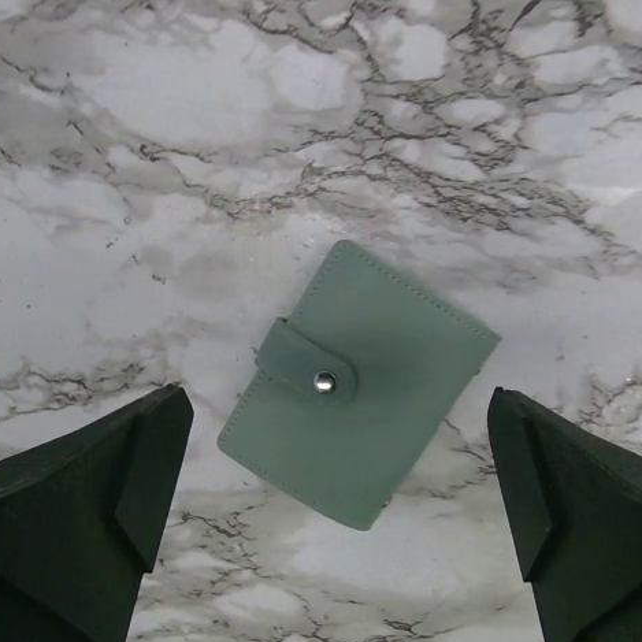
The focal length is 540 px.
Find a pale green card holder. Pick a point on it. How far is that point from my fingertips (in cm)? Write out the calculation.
Where the fingertips would meet: at (337, 403), depth ~ 14.9 cm
Pale green card holder: at (394, 349), depth ~ 21.6 cm
Forward = object depth - fingertip depth = 21.6 - 14.9 = 6.7 cm
Right of the fingertips ~ 2.0 cm
Down from the fingertips ~ -1.3 cm
Distance = sqrt(forward**2 + right**2 + down**2) = sqrt(6.7**2 + 2.0**2 + (-1.3)**2) = 7.1 cm
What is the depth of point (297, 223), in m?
0.23
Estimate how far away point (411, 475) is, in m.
0.24
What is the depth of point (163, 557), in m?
0.26
